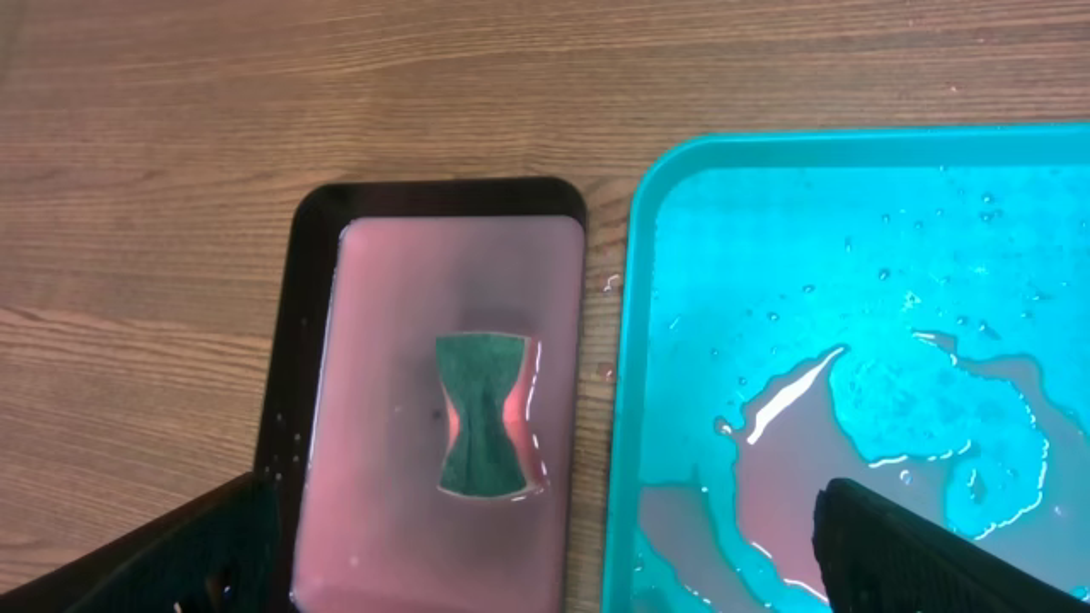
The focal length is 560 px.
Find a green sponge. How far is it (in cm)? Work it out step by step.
Location: (479, 358)
Endpoints: (481, 334), (481, 496)
Size in the image = 496 - 334 = 162 px
Actual size ~ 8.6 cm
Depth = focal length * actual size / size in the image = 560 * 8.6 / 162 = 29.7 cm
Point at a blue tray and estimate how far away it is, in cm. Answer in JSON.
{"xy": [857, 334], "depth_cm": 28.8}
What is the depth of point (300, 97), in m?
0.415
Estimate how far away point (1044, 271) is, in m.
0.272
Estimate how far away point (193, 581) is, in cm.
7.4
